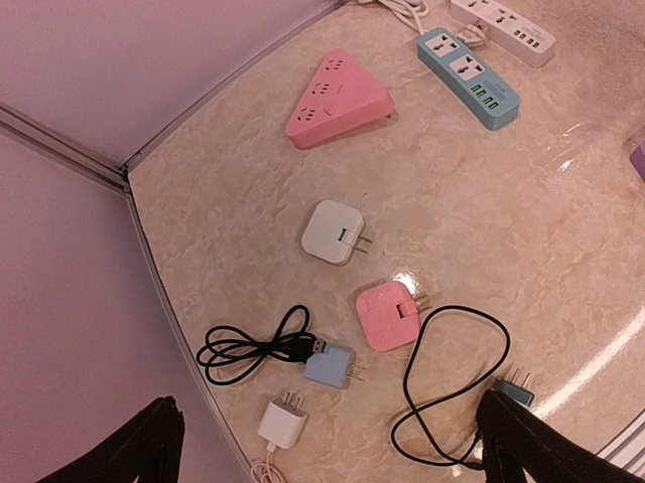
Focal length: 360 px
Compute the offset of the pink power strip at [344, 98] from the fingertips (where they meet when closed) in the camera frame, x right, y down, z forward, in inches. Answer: (0.9, -8.7, 12.0)
